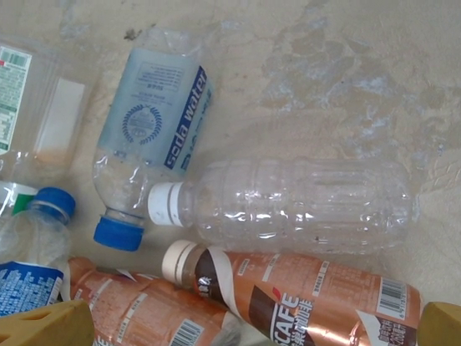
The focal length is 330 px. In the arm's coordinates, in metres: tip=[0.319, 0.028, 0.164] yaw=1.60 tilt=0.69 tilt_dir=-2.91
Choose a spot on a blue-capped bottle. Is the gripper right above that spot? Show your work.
Blue-capped bottle: at (160, 102)
Spot straight below the gripper: (284, 292)
Error right in the picture ≈ -0.081 m
Error up in the picture ≈ 0.123 m
Picture right, in the arm's axes = (cos(yaw), sin(yaw)) = (cos(1.60), sin(1.60)) = (-0.029, 1.000)
Picture up, in the arm's axes = (-sin(yaw), cos(yaw)) = (-1.000, -0.029)
Move = error right * picture right + error up * picture up = -0.081 * (-0.029, 1.000) + 0.123 * (-1.000, -0.029) = (-0.121, -0.085) m
New position = tip + move = (0.319, 0.028) + (-0.121, -0.085) = (0.198, -0.057) m
Distance to move = sqrt((-0.121)^2 + (-0.085)^2) = 0.148 m
Lined up (within 0.02 m)? 0.148 >= 0.02, so no
